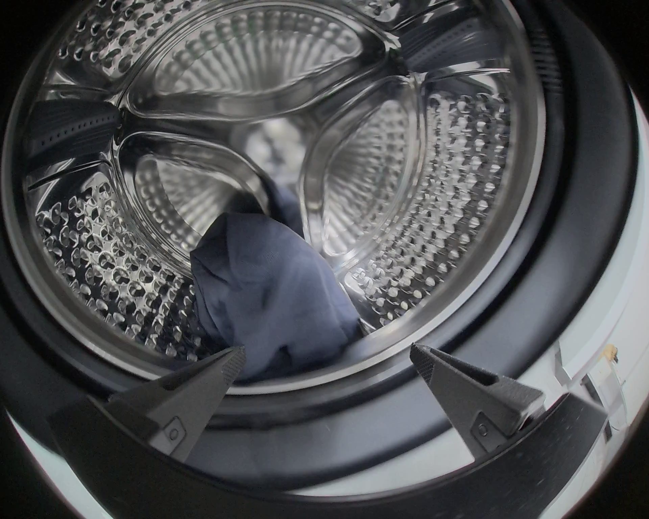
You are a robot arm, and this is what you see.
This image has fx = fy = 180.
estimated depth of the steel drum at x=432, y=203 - 0.253 meters
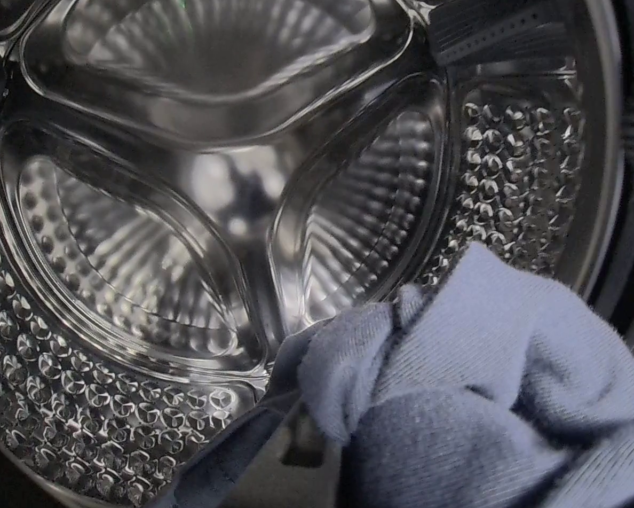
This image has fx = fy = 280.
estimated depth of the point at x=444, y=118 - 0.274 meters
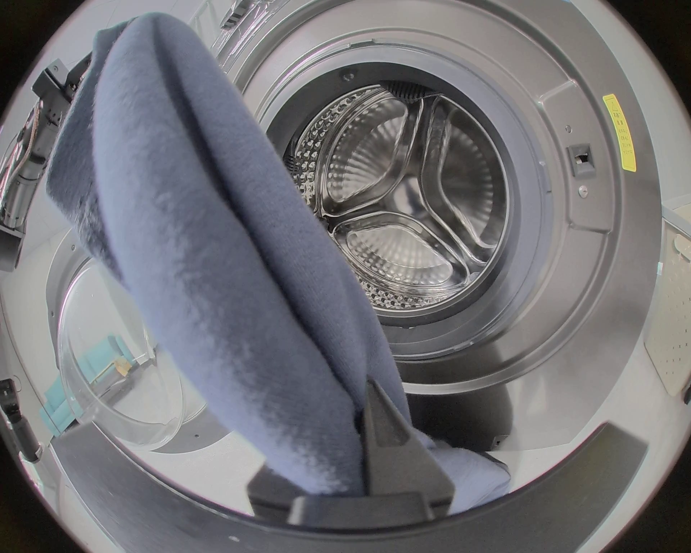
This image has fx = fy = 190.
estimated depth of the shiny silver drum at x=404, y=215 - 0.411 meters
